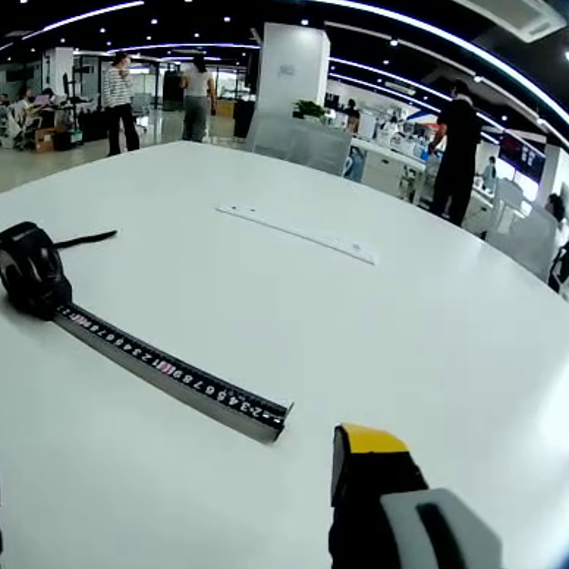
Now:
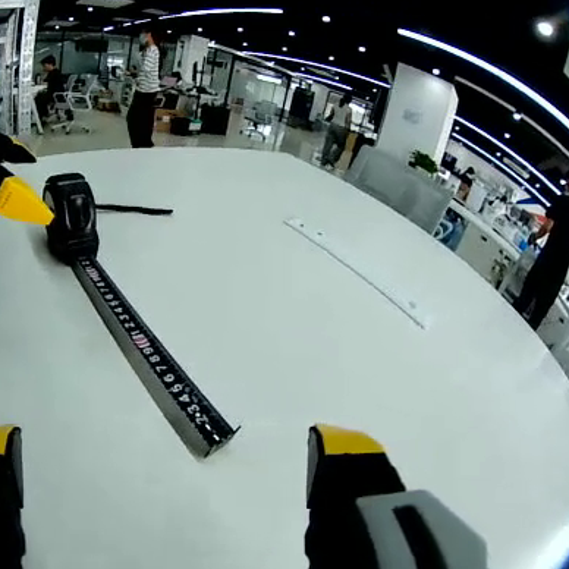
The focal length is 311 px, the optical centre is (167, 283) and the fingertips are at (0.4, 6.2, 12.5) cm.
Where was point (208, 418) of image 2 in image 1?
[262, 408]
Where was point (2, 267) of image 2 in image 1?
out of view
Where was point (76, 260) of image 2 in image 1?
[56, 311]
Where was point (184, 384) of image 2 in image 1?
[226, 390]
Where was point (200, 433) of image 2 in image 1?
[263, 423]
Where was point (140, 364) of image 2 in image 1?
[177, 389]
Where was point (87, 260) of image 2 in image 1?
[66, 308]
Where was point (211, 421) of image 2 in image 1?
[265, 409]
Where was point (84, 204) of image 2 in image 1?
[49, 253]
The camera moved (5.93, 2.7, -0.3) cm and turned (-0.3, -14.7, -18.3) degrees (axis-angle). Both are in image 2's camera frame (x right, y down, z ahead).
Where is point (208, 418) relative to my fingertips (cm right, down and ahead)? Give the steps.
Same point in image 1: (262, 408)
Lens distortion: large, but it has little effect on this depth
Without the rotation = (262, 408) rotated by (0.3, 14.7, 18.3) degrees = (306, 458)
Disparity in x = 306 - 208 = 98 px
Pixels from centre = 306 - 167 = 139 px
Depth = (focal length · move right - pixels from centre · move ahead) / disparity = (311 · 5.93 - 139 · (-0.3)) / 98 = (1844.23 - (-41.7)) / 98 = 1885.93 / 98 = 19.2 cm
Right of the camera ≈ 2.8 cm
Down from the camera ≈ 9.0 cm
Offset = (right, down, depth) - fingertips = (2.8, 9.0, 19.2) - (0.4, 6.2, 12.5) = (2.4, 2.8, 6.7) cm
Is that point where the fingertips would close? no
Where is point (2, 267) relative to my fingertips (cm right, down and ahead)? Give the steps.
Same point in image 1: out of view, so can't triangulate
Depth ≈ 30.5 cm
Right of the camera ≈ -17.9 cm
Down from the camera ≈ -1.8 cm
Offset = (right, down, depth) - fingertips = (-17.9, -1.8, 30.5) - (0.4, 6.2, 12.5) = (-18.3, -8.0, 18.0) cm
Is that point where the fingertips would close? no
